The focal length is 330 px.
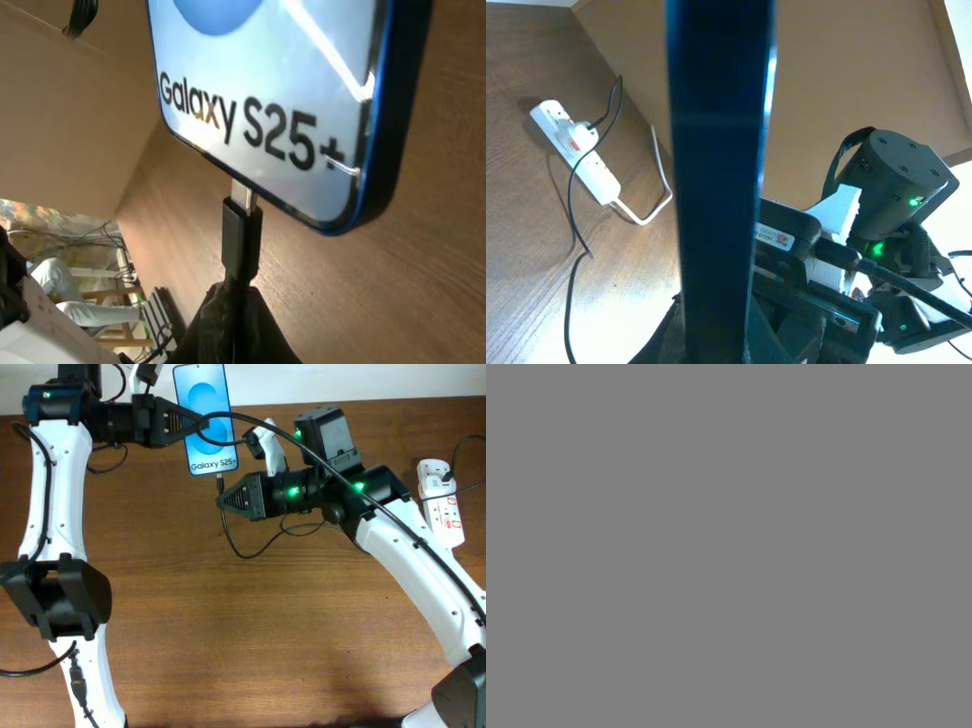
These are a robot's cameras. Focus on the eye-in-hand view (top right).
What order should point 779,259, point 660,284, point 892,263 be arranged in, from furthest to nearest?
point 660,284 → point 892,263 → point 779,259

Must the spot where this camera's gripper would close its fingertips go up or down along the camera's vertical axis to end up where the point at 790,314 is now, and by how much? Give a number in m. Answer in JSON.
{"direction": "down", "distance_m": 0.041}

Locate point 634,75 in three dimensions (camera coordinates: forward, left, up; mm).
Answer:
(927, 270, 304)

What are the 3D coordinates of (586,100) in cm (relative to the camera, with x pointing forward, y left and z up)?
(71.7, 31.7, 18.0)

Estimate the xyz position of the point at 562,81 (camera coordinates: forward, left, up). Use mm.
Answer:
(670, 346, 209)

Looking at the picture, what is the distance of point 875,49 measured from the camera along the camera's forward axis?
0.83 metres

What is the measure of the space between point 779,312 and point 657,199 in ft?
2.16

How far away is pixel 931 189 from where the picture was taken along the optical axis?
206 millimetres

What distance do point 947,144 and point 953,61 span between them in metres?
0.22

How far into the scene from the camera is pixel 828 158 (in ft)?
3.15

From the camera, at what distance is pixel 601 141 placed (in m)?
0.70

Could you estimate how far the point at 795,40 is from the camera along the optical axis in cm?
83.7

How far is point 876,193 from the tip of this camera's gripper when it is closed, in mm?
159

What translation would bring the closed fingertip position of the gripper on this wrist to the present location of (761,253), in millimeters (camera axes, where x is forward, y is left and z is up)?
(80, -20, -4)

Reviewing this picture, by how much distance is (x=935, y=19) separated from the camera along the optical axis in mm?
797

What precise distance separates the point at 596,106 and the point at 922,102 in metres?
0.83

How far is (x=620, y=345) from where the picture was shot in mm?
500

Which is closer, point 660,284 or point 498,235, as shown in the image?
point 498,235

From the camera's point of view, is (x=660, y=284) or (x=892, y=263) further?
(x=660, y=284)

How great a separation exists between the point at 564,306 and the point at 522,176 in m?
0.20

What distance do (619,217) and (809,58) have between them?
0.61m

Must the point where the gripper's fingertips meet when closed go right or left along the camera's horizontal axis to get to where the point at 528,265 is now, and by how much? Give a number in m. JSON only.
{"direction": "left", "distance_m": 0.258}

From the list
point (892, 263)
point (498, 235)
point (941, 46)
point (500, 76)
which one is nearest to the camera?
point (892, 263)

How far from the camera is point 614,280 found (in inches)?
21.70

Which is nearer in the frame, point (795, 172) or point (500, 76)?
point (500, 76)

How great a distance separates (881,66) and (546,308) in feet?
2.92

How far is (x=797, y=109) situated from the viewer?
908mm
